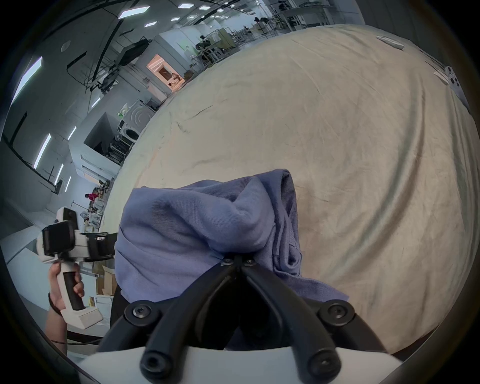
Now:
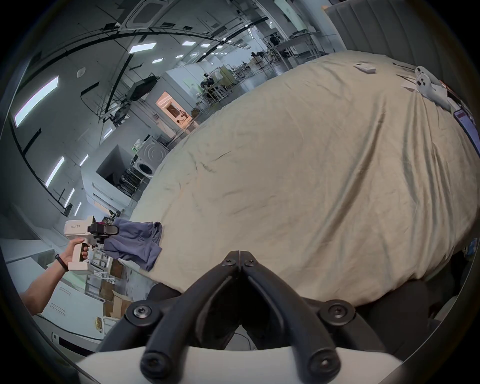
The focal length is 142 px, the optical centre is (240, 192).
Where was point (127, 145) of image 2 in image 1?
[115, 111]
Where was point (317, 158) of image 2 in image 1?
[345, 120]
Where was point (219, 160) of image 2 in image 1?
[197, 117]
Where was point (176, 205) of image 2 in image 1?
[145, 176]
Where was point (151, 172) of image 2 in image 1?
[137, 137]
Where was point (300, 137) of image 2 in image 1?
[313, 88]
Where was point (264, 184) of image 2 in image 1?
[253, 150]
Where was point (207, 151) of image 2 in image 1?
[187, 108]
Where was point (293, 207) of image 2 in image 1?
[303, 199]
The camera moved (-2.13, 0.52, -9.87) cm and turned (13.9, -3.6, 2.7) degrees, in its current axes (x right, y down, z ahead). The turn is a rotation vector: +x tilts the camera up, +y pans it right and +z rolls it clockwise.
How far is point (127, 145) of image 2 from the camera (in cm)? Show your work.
Match in image 1: (115, 111)
Lens distortion: too large to triangulate
Depth: about 535.5 cm
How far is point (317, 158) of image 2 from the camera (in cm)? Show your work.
Match in image 1: (345, 120)
Lens distortion: too large to triangulate
Depth: about 21.1 cm
